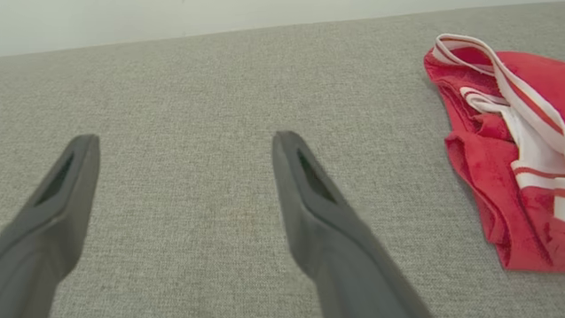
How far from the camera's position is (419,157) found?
0.878 feet

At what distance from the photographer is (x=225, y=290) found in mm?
207

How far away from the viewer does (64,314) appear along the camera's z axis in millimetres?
198

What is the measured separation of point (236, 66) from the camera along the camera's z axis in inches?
14.66

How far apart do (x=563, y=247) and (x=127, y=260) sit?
19.4 cm

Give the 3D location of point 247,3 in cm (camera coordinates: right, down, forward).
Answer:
(-5.0, -22.3, 61.1)

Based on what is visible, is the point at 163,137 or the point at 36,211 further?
the point at 163,137

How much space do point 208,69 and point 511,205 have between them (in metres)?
0.247

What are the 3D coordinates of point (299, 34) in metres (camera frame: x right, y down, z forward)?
(0.016, -0.125, 0.435)

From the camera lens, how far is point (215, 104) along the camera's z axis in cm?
32.3

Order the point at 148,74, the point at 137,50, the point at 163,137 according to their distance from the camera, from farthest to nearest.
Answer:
the point at 137,50, the point at 148,74, the point at 163,137

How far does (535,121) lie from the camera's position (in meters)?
0.247

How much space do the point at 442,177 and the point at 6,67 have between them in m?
0.436

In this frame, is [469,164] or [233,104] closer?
[469,164]

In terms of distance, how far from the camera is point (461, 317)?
0.199m

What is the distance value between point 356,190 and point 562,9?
1.158ft

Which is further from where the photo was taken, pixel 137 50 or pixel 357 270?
pixel 137 50

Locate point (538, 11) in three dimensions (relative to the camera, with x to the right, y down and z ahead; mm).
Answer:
(242, -141, 451)

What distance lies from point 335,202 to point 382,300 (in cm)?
2.5

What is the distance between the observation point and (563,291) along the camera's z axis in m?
0.207

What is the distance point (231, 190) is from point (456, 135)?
0.415 feet

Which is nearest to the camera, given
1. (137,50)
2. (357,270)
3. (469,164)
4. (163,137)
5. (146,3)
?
(357,270)

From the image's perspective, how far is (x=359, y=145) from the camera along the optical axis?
278 mm
